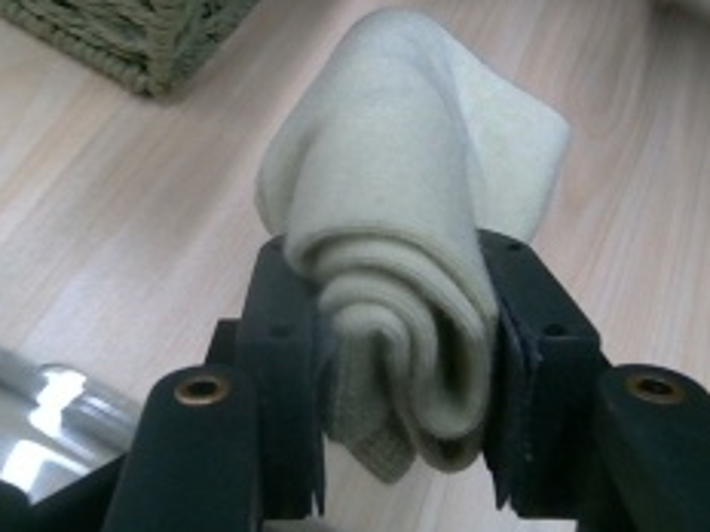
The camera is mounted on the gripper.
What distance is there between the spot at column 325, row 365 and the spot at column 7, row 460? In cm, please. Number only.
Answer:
9.3
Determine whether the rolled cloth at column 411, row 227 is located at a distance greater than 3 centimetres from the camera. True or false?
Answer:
True.
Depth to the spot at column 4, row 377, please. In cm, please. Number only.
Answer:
14.6
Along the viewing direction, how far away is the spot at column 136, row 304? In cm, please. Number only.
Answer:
16.5
